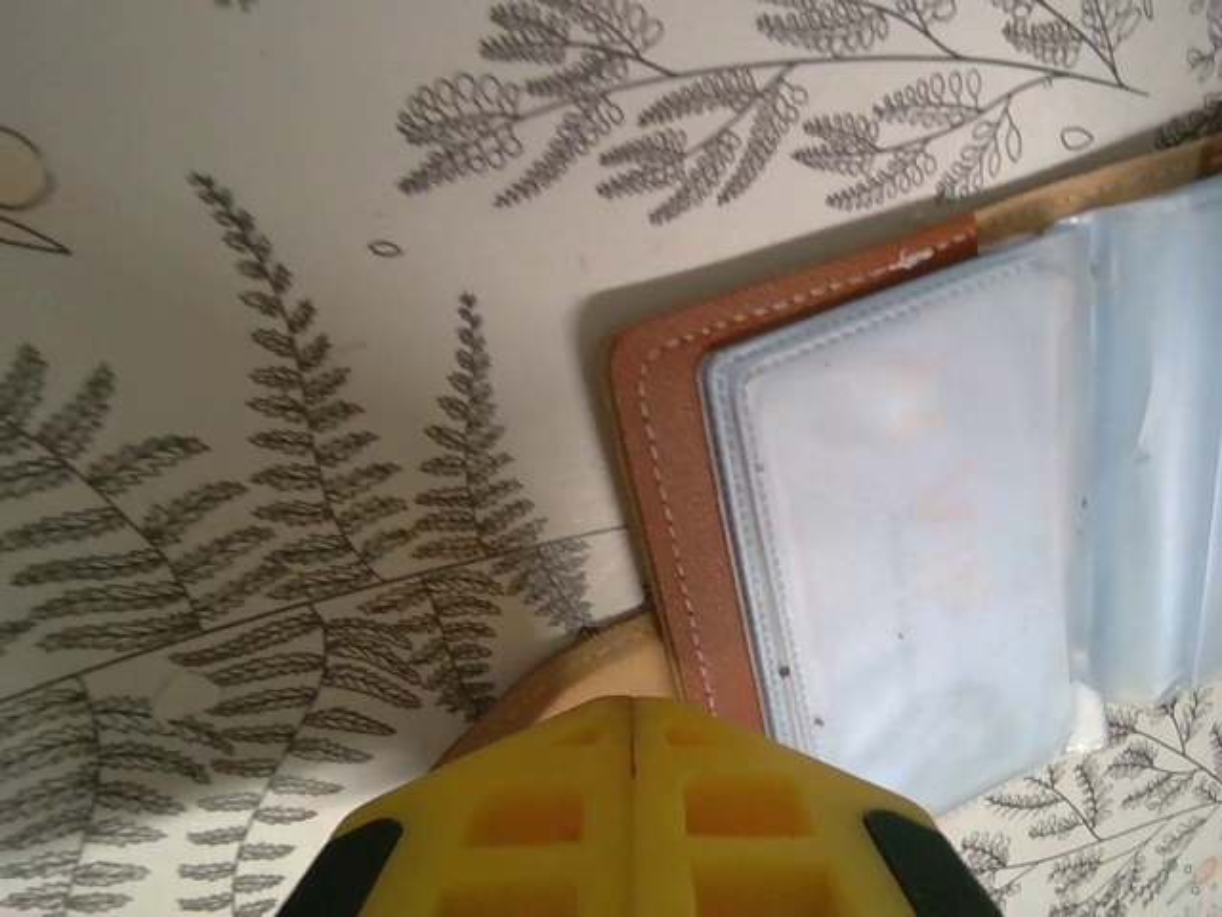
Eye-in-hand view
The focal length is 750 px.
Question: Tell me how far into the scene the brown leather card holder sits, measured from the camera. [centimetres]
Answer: Depth: 9.2 cm.

